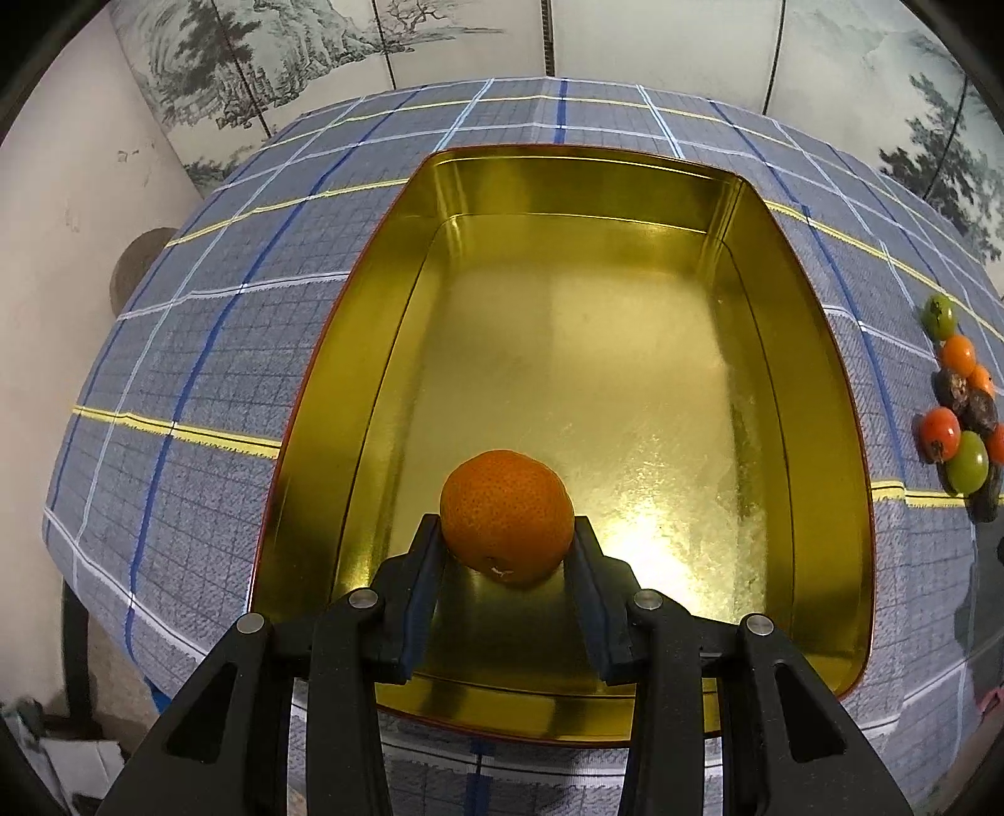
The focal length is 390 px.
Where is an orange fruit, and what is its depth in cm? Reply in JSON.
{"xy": [507, 516], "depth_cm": 9.5}
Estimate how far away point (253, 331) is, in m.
0.19
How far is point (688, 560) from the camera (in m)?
0.12
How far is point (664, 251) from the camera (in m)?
0.19
